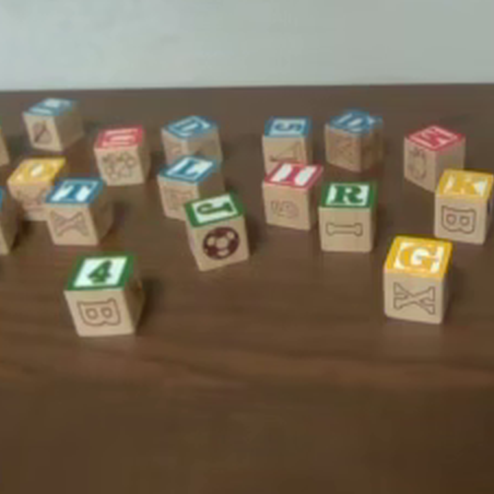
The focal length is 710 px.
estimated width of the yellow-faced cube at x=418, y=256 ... 1.2 inches.
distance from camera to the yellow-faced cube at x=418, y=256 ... 13.9 inches.
